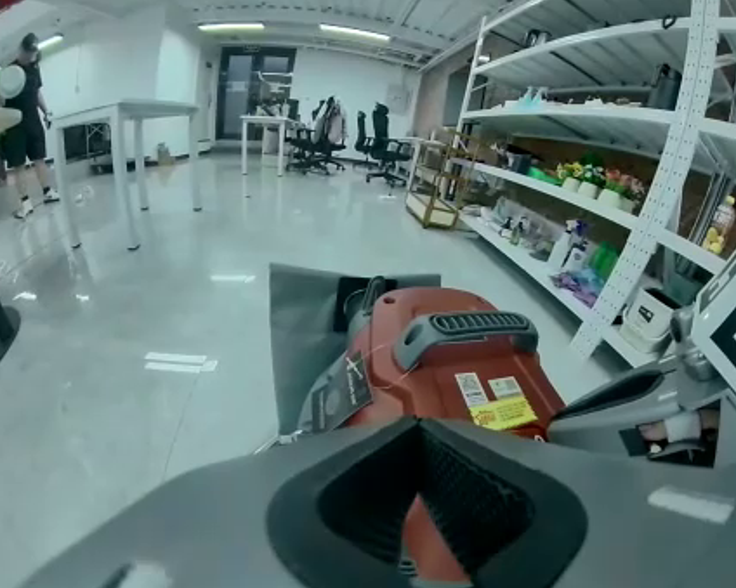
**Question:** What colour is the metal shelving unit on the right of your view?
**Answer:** White.

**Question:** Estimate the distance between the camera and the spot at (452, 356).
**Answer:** Approximately 21.6 centimeters.

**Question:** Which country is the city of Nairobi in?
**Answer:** Nairobi is in Kenya.

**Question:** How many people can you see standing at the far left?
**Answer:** One person.

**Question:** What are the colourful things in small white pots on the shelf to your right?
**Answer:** They are potted flowers, either real or artificial.

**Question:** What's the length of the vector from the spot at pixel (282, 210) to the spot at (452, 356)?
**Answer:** Approximately 206.4 centimeters.

